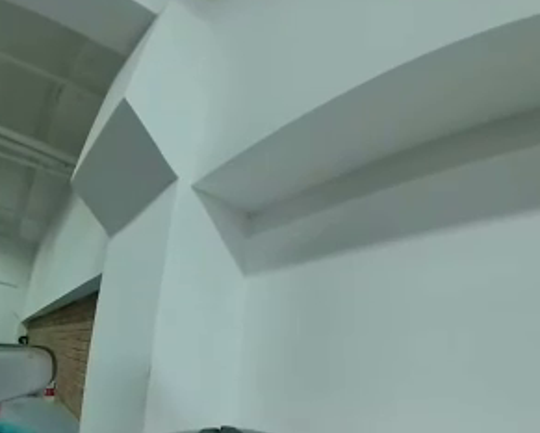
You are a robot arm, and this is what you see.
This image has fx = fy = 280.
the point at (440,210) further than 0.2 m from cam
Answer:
yes
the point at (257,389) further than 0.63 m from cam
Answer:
no
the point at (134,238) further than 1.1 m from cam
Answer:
no
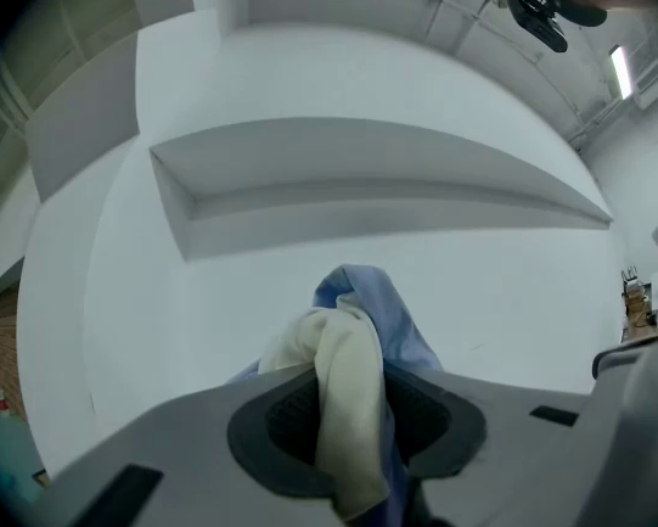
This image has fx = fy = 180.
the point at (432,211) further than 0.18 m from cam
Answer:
yes
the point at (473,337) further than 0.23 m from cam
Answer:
yes
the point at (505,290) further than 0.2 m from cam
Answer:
yes
